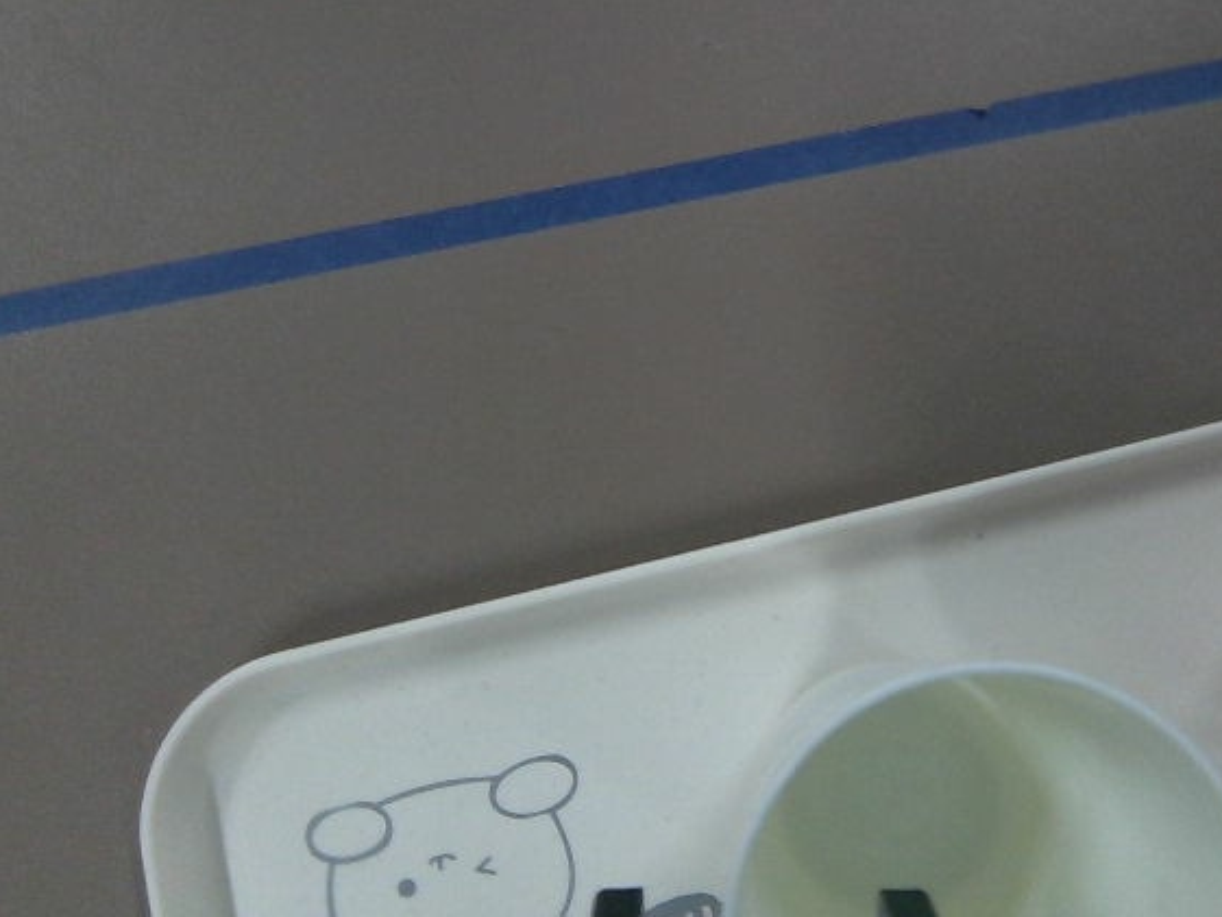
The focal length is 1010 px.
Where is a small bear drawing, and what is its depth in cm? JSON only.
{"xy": [456, 846], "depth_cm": 22.2}
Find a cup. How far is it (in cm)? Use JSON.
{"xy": [998, 787], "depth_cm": 22.5}
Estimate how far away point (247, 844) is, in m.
0.22
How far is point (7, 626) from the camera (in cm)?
23.0
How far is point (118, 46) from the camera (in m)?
0.25
